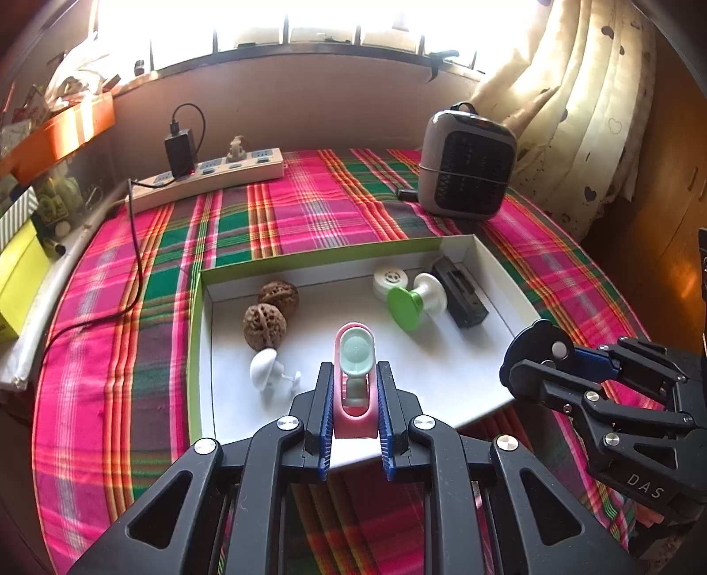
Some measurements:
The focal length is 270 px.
Along the optical axis, what's the offset from the spot at x=126, y=315 to the spot at x=270, y=235?
a) 4.2 centimeters b) 8.0 centimeters
b
Along the optical axis, what's the offset from the spot at x=479, y=341 to the spot at x=282, y=107?
a) 21.9 centimeters b) 47.2 centimeters c) 10.2 centimeters
a
Along the optical axis, what's the offset from the spot at x=196, y=429 to the spot at x=345, y=73?
a) 16.3 centimeters b) 27.9 centimeters
b
For this image, determine the depth of the spot at x=302, y=473.
a) 3.1 centimeters b) 6.5 centimeters c) 1.5 centimeters d) 13.6 centimeters
b
what is distance between the spot at x=126, y=315 and the spot at x=282, y=107
a) 99.4 centimeters b) 45.7 centimeters c) 216.4 centimeters d) 21.0 centimeters
b
